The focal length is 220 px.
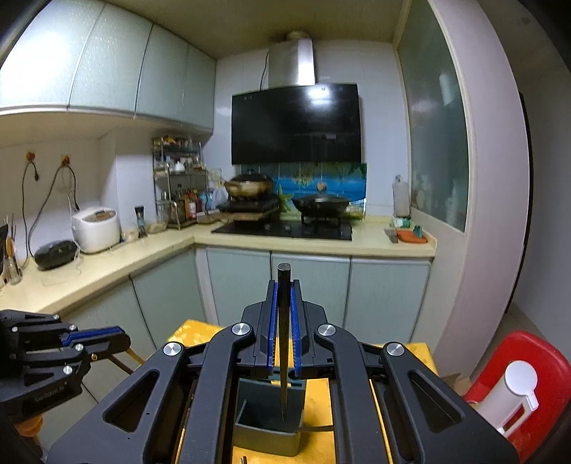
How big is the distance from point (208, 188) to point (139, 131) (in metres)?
0.713

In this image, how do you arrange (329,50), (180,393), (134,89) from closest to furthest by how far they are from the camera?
1. (180,393)
2. (134,89)
3. (329,50)

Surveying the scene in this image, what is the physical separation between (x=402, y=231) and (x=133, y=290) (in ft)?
4.110

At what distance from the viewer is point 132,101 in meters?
0.771

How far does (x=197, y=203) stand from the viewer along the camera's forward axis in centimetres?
143.1

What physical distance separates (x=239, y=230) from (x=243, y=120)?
2.446ft

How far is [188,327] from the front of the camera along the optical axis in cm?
54.1

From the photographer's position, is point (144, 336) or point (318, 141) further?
point (318, 141)

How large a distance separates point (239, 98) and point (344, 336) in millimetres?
1579

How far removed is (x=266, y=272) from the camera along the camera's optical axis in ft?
3.419

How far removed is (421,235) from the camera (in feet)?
2.894

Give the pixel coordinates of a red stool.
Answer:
(528,361)

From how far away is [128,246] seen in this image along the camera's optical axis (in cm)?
92.2

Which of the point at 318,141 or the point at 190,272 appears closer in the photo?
the point at 190,272

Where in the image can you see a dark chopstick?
(284, 357)

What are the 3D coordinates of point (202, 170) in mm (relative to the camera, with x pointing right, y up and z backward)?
(-591, 462, -1481)

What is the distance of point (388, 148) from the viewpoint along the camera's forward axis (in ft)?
4.033

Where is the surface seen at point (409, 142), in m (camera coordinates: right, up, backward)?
(0.812, 0.595, -1.165)

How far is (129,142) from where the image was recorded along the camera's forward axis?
97.8 centimetres
